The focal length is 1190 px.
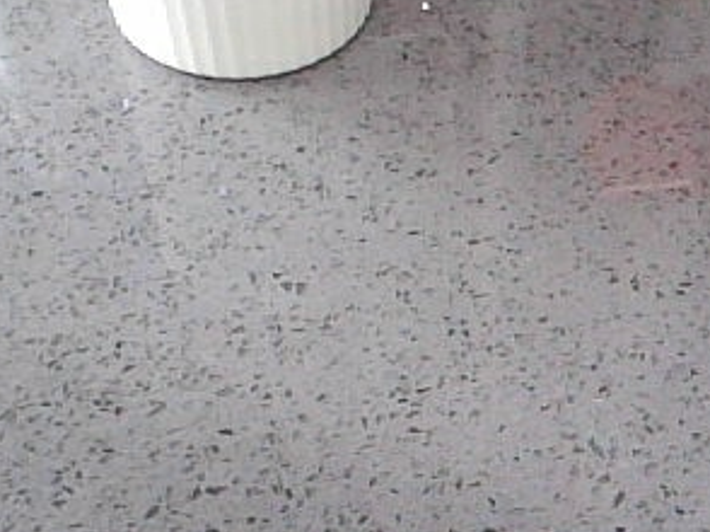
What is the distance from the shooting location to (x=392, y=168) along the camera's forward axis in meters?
0.315

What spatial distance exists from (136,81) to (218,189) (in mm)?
48

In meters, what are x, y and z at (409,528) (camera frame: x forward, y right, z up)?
(0.242, 0.011, -0.054)

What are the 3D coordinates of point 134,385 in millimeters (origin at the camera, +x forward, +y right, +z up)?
(270, -49, -27)

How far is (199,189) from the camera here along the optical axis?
31.1cm

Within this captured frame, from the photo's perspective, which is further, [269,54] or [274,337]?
[269,54]

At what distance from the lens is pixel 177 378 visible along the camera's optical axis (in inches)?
10.67

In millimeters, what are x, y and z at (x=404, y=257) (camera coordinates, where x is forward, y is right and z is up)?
(294, 12, 2)

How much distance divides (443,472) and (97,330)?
0.088m

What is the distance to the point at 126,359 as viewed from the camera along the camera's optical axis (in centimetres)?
27.5

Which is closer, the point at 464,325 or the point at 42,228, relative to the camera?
the point at 464,325

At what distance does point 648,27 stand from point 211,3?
0.422 ft

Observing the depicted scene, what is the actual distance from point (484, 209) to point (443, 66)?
2.22 inches

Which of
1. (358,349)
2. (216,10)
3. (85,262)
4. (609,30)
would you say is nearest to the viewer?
(358,349)

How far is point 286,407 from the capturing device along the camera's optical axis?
0.866ft

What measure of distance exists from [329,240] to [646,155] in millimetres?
89

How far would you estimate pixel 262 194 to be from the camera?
30.9 centimetres

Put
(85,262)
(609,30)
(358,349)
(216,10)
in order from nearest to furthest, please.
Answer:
(358,349)
(85,262)
(216,10)
(609,30)

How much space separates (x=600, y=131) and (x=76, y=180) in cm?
13.8

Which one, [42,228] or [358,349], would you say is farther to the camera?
[42,228]

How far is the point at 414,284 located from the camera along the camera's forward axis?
11.34 inches

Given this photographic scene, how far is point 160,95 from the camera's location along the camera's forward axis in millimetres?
334

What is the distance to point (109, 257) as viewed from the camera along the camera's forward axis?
11.64 inches
